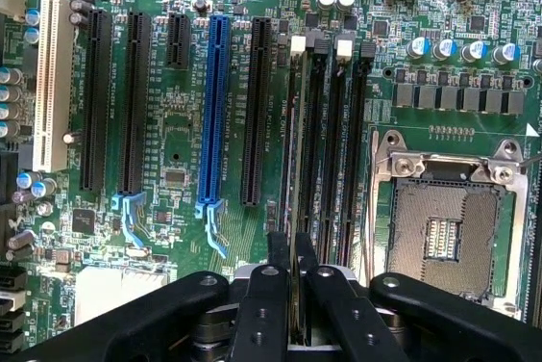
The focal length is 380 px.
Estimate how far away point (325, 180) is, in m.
0.185
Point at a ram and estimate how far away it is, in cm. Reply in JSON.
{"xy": [296, 217], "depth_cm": 18.5}
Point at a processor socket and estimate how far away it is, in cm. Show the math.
Position in the image: (446, 226)
Edge pixels: (365, 217), (524, 229)
Size in pixels = √((524 - 365)² + (229 - 217)²) = 159 px
Actual size ≈ 7.7 cm
Depth = focal length · actual size / size in pixels = 380 · 7.7 / 159 = 18.4 cm
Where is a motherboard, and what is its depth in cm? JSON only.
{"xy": [173, 140], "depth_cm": 19.2}
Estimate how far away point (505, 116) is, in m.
0.181
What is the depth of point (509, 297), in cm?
18.3
